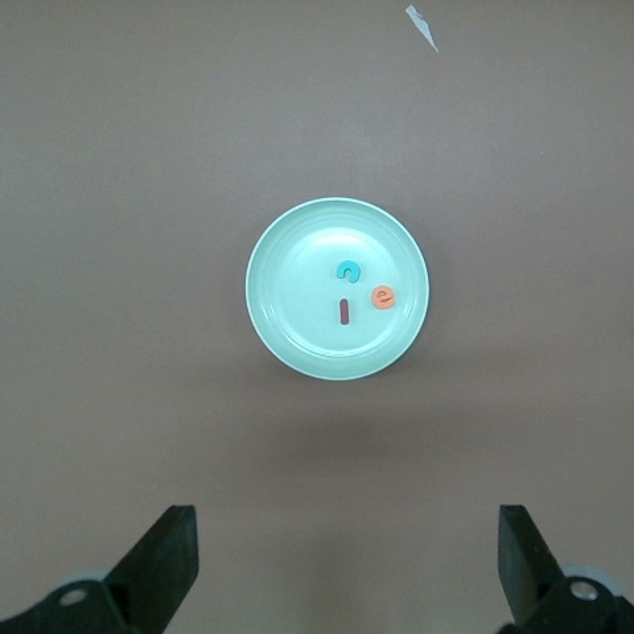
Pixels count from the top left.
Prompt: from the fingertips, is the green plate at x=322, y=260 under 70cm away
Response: yes

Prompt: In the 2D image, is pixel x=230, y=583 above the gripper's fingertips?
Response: no

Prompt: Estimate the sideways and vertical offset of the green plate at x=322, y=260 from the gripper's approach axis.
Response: left by 5.5cm; up by 9.5cm

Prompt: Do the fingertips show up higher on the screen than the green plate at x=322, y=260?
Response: no

